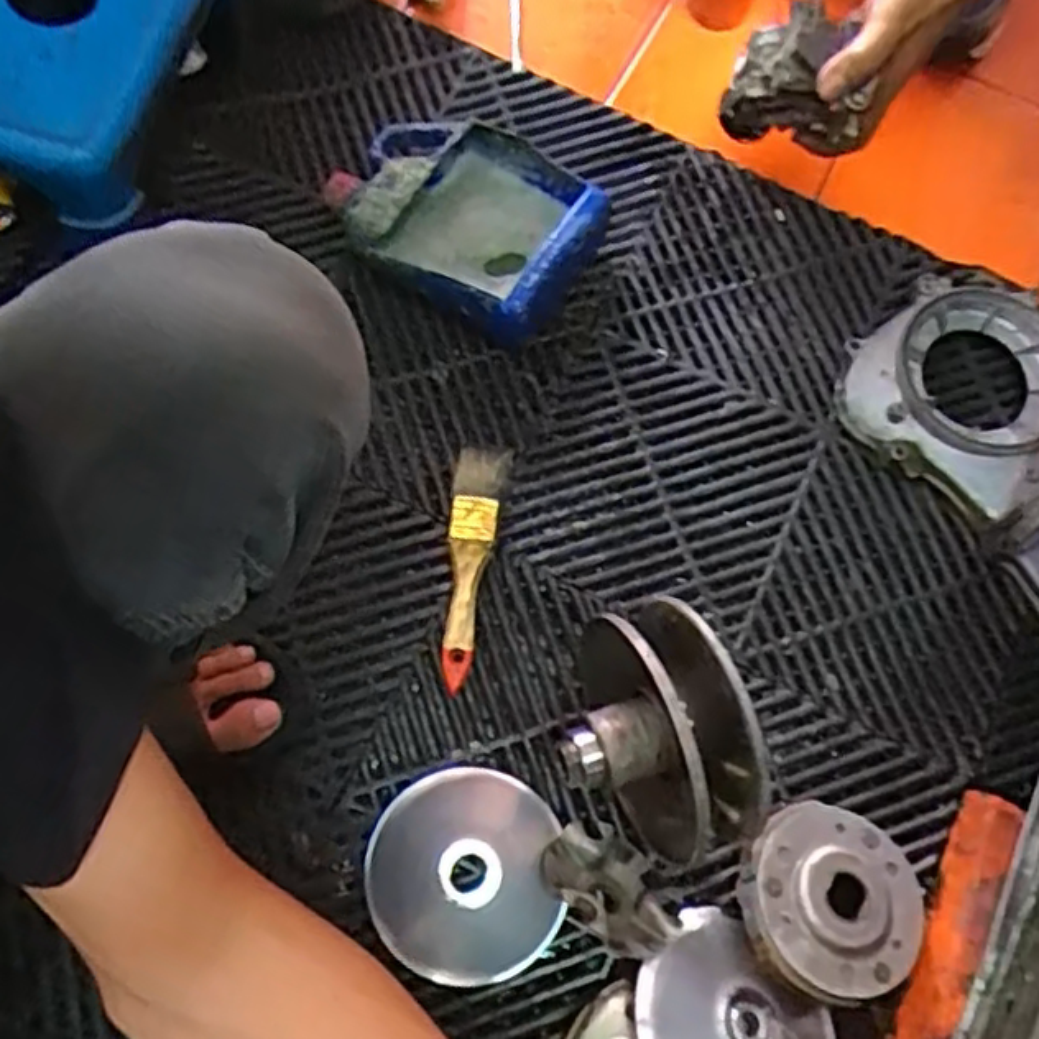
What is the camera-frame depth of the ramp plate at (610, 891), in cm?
60.4
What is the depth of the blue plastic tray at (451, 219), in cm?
77.8
